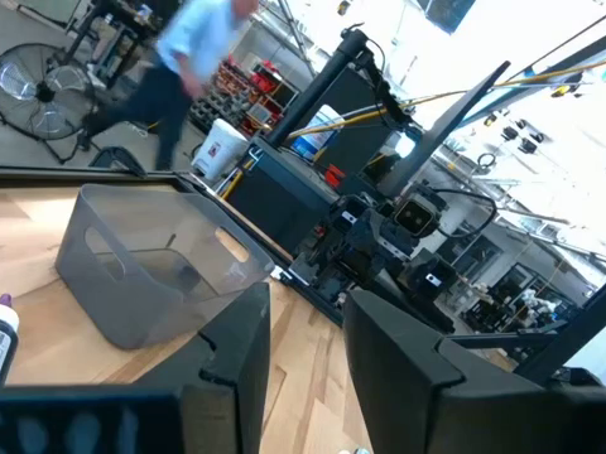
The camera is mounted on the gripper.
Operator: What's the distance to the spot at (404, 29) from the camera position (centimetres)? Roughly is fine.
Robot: 375cm
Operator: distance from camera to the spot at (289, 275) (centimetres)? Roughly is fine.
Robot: 77cm
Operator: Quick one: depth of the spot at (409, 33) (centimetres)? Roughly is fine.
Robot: 374cm
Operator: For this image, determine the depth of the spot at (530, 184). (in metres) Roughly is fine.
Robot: 3.82m
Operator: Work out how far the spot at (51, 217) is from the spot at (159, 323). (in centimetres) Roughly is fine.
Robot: 20cm
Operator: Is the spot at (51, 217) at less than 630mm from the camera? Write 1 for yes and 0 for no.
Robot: 1
